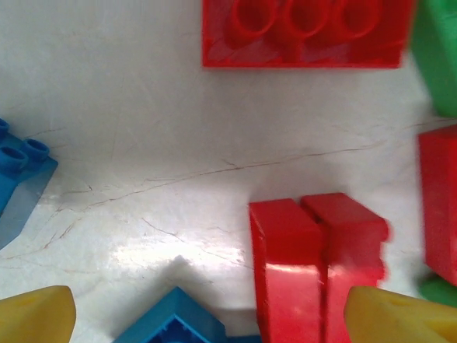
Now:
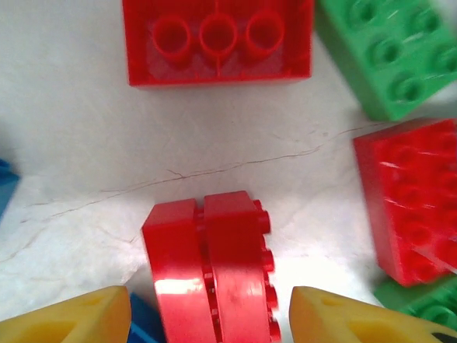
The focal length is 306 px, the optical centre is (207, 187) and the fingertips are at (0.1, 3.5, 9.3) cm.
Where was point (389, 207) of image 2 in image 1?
[454, 208]
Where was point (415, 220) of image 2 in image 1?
out of view
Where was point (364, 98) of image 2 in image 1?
[440, 92]
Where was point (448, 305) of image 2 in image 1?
out of view
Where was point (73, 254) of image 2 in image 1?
[111, 246]
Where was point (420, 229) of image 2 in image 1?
out of view
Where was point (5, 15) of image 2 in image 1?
out of view
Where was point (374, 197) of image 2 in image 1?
[433, 196]
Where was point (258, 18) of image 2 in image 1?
out of view
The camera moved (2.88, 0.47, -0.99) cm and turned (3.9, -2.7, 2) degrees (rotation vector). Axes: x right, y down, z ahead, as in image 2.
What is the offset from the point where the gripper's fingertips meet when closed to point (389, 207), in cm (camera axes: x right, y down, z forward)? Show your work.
In image 1: (454, 208)
Lens distortion: small
Without the rotation = (454, 208) rotated by (-3.9, 2.7, -2) degrees = (481, 221)
Disparity in x = 481 - 389 = 92 px
Pixels from centre = 481 - 207 = 274 px
Depth = (focal length * move right - pixels from centre * move ahead) / disparity = (306 * 2.88 - 274 * (-0.99)) / 92 = (881.28 - (-271.26)) / 92 = 1152.54 / 92 = 12.5 cm
Right of the camera = (x - centre x) * depth / focal length = (389 - 207) * 12.5 / 306 = 7.4 cm
Down from the camera = (y - centre y) * depth / focal length = (207 - 187) * 12.5 / 306 = 0.8 cm
Offset = (right, down, depth) - fingertips = (7.4, 0.8, 12.5) - (0.1, 3.5, 9.3) = (7.3, -2.7, 3.2) cm
Would the fingertips close on that exact spot? no
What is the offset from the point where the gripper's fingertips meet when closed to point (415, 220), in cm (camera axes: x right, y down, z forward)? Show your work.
In image 1: out of view, so can't triangulate
Depth by eye ~ 12.0 cm
Right of the camera = (x - centre x) * depth / focal length = (415 - 207) * 12.0 / 306 = 8.2 cm
Down from the camera = (y - centre y) * depth / focal length = (220 - 187) * 12.0 / 306 = 1.3 cm
Offset = (right, down, depth) - fingertips = (8.2, 1.3, 12.0) - (0.1, 3.5, 9.3) = (8.1, -2.2, 2.7) cm
Would the fingertips close on that exact spot? no
